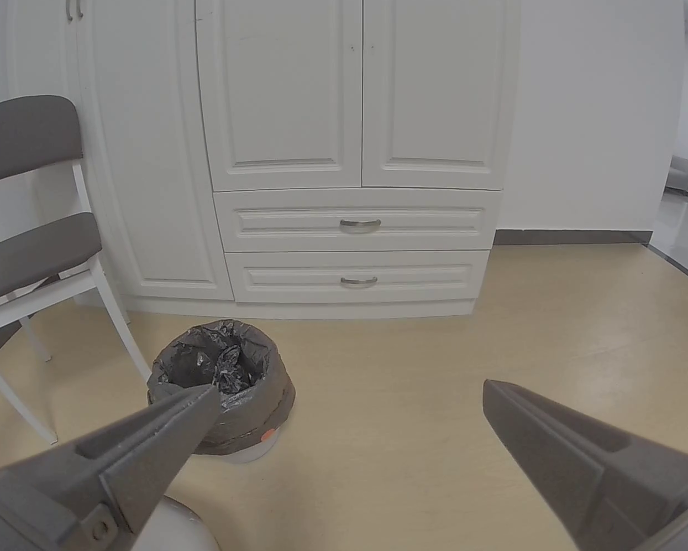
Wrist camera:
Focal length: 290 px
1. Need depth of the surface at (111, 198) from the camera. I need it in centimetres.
about 70.4 cm
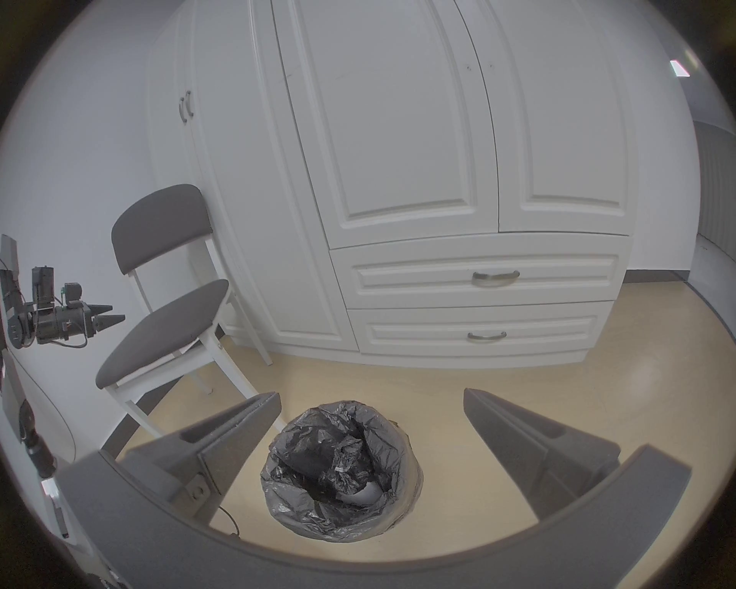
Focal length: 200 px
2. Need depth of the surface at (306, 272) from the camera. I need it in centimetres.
about 55.6 cm
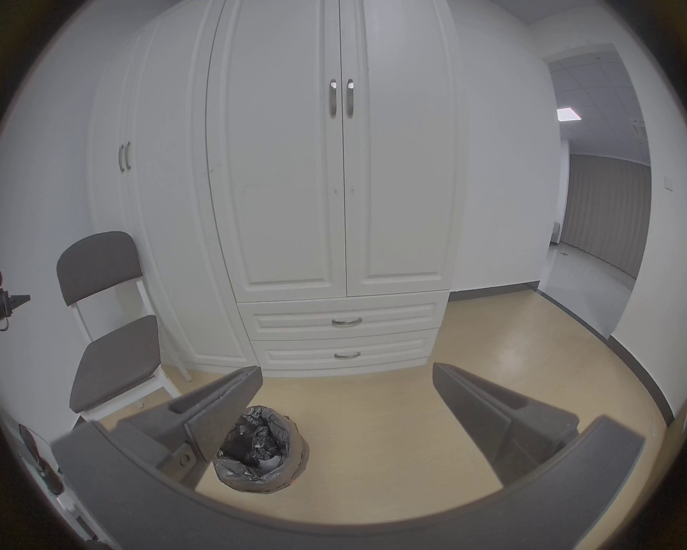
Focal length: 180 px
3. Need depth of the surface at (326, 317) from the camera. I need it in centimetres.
about 65.8 cm
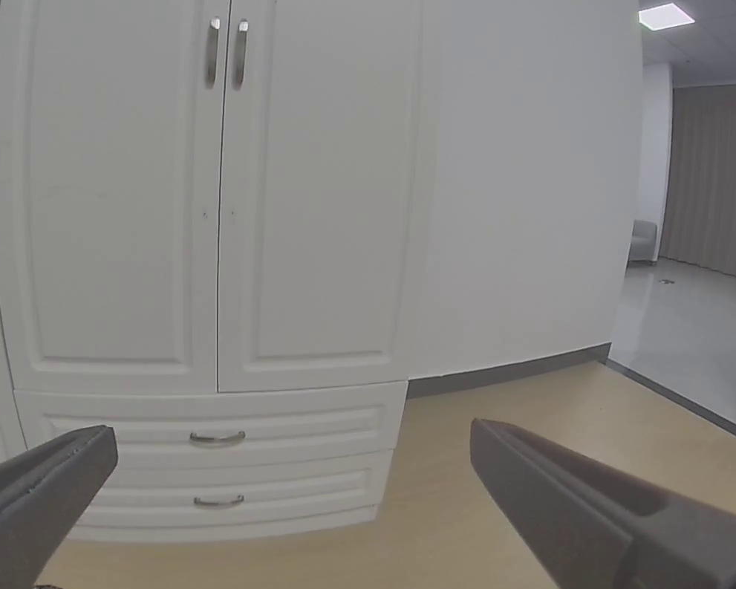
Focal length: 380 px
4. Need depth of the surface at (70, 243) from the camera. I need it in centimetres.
about 49.8 cm
